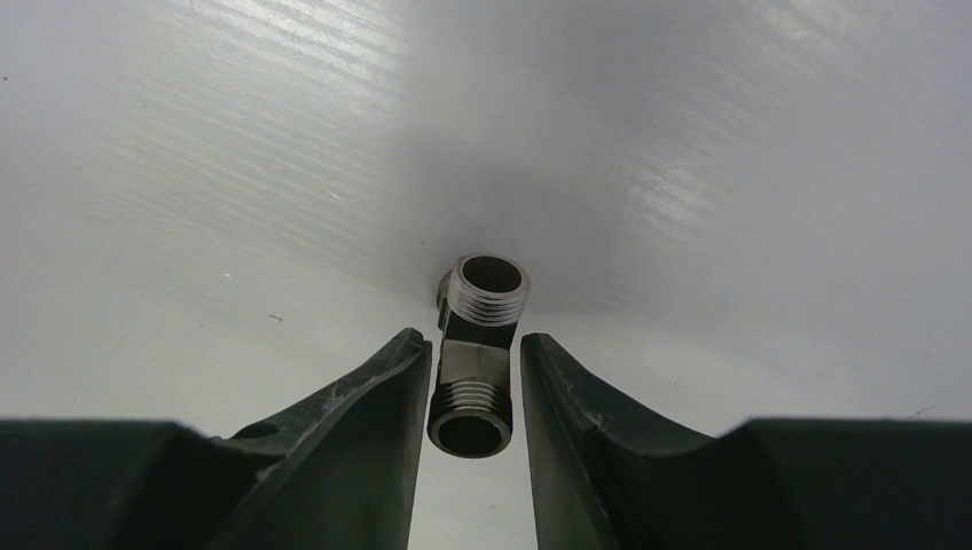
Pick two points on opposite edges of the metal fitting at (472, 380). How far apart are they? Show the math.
True span ≈ 5.3 cm
Edges: (463, 456), (487, 254)
Apparent span = √((487 - 463)² + (456 - 254)²) = 203 px
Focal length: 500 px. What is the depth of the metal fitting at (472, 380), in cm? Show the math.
Depth = focal length · true span / apparent span = 500 · 5.3 / 203 = 13.1 cm
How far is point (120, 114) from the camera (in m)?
0.127
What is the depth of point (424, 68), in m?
0.117
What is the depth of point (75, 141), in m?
0.132
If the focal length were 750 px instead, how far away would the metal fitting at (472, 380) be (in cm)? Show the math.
Depth = focal length · true span / apparent span = 750 · 5.3 / 203 = 19.6 cm
